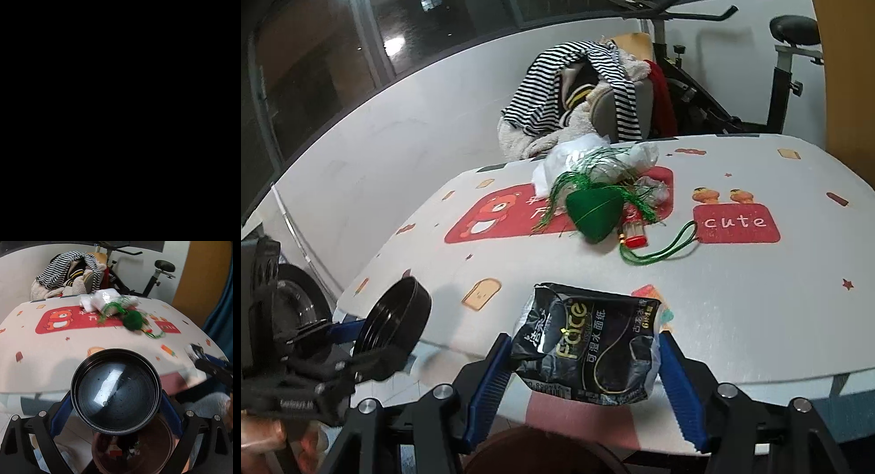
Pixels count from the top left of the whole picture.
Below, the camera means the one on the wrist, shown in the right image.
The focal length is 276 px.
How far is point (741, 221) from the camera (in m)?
0.258
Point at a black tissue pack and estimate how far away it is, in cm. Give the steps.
Pixel: (589, 345)
Edge pixels: (516, 334), (660, 357)
Span in pixels = √((660 − 516)² + (357 − 334)²) = 146 px
Physical span ≈ 6.1 cm
Distance = focal length × physical span ÷ span in pixels = 276 × 6.1 ÷ 146 = 11.5 cm
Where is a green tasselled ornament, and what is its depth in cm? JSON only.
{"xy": [596, 214], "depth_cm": 26.9}
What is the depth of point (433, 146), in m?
0.981
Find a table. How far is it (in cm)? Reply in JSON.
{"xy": [786, 305], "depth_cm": 17.0}
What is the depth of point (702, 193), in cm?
31.9
